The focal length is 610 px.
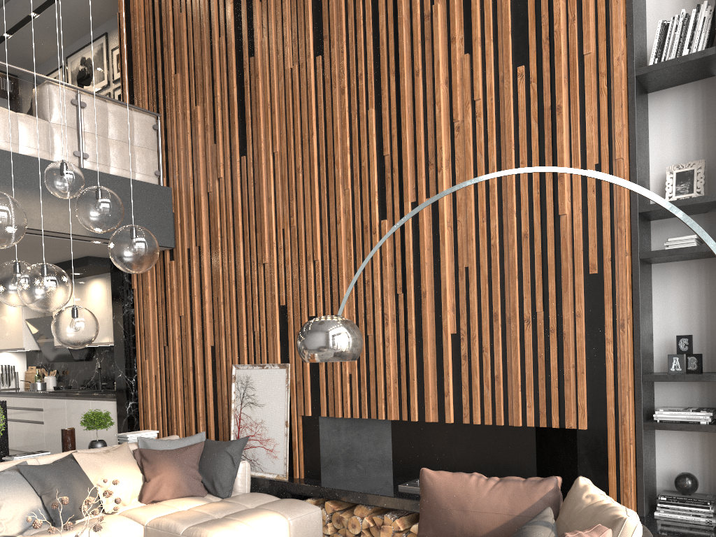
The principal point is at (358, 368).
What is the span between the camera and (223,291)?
579 centimetres

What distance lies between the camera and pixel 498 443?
464cm

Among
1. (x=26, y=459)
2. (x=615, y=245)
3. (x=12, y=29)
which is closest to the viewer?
(x=615, y=245)

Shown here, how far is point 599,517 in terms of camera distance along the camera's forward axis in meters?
2.48

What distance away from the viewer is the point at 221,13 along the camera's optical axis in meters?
5.62

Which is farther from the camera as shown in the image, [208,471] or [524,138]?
[208,471]

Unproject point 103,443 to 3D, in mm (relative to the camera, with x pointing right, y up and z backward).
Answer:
(-2256, -668, -5417)

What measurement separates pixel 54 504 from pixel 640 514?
3322 millimetres

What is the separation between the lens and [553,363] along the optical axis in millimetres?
3888

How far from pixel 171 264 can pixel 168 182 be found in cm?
84

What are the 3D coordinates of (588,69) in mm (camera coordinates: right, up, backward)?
(1387, 1798, -3685)

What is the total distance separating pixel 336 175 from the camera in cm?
486

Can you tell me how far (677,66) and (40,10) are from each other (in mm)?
7261

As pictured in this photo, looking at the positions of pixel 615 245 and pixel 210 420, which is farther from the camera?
pixel 210 420

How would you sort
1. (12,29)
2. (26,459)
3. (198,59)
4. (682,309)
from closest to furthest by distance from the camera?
1. (682,309)
2. (26,459)
3. (198,59)
4. (12,29)

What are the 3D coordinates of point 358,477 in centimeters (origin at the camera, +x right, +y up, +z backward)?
(0, -93, -521)

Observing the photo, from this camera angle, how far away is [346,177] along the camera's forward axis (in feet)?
15.8

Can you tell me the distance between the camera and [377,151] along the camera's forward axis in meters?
4.66

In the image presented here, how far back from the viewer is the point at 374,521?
4678 mm

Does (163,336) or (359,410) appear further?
(163,336)

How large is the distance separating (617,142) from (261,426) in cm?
352

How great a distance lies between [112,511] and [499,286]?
3.29 meters

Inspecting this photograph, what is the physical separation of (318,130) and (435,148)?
1150 millimetres
